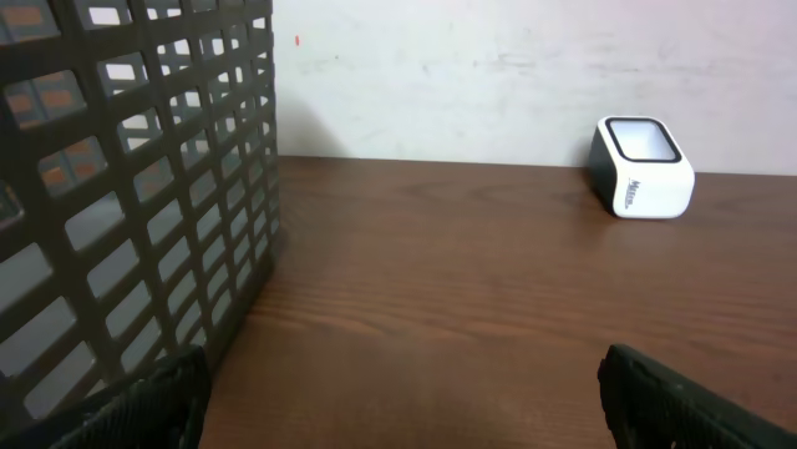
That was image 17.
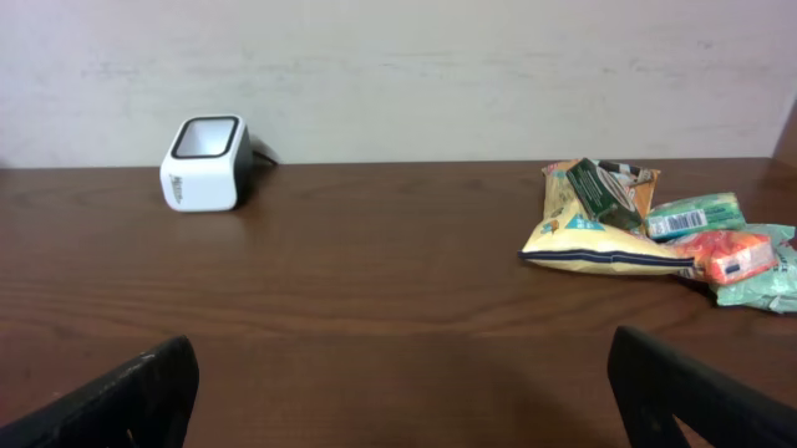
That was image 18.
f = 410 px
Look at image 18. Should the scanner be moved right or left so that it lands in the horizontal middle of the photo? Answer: right
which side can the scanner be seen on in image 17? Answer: right
